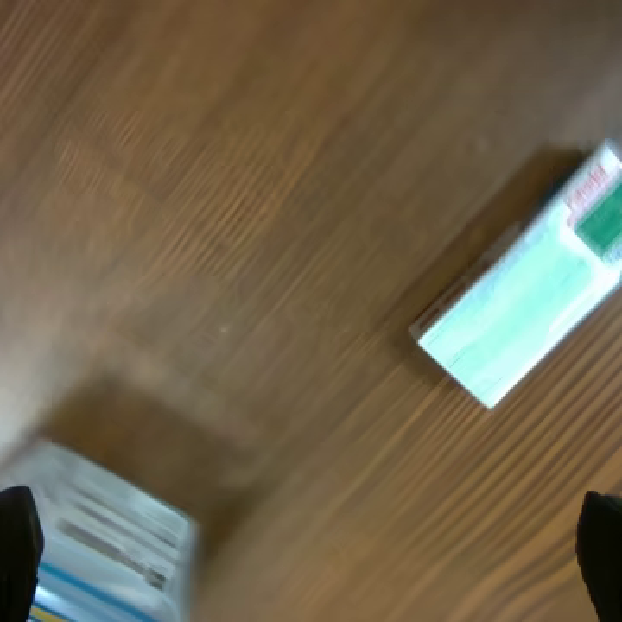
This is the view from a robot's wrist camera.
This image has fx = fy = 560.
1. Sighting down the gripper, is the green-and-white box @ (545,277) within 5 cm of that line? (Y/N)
N
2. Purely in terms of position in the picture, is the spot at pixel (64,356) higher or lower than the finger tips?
In the picture, the spot at pixel (64,356) appears higher than the finger tips.
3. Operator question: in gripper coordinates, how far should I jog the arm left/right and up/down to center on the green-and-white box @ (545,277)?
Shift 0.099 m right and 0.021 m down.
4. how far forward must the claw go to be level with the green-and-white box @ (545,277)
Still 0.165 m.
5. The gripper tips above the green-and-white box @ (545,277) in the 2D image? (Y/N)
N.
